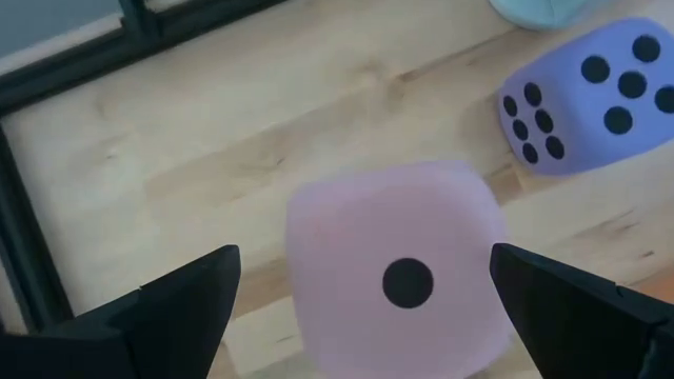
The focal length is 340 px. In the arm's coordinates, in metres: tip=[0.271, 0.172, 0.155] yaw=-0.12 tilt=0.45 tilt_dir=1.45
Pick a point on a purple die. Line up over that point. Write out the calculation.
Purple die: at (586, 101)
Where the gripper would land: (353, 236)
Error right in the picture ≈ 0.133 m
Error up in the picture ≈ 0.080 m
Picture right, in the arm's axes = (cos(yaw), sin(yaw)) = (cos(-0.12), sin(-0.12)) = (0.993, -0.120)
Picture up, in the arm's axes = (-sin(yaw), cos(yaw)) = (0.120, 0.993)
Move = error right × picture right + error up × picture up = 0.133 × (0.993, -0.120) + 0.080 × (0.120, 0.993) = (0.142, 0.063) m
Target = tip + move = (0.271, 0.172) + (0.142, 0.063) = (0.413, 0.235) m
Length of the move = √(0.142² + 0.063²) = 0.155 m
Lined up already (within 0.02 m)? 0.155 ≥ 0.02, so no
